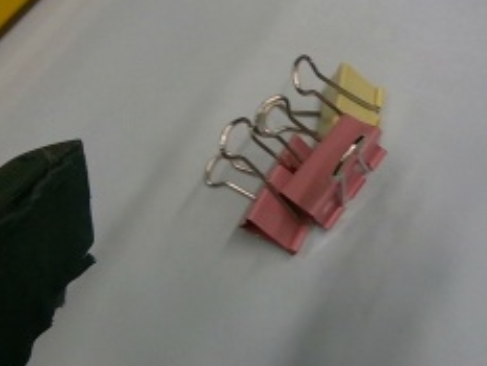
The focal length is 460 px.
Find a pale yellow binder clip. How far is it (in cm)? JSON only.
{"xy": [350, 97], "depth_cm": 20.1}
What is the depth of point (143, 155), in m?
0.216
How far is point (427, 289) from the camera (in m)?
0.181
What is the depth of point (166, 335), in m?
0.179
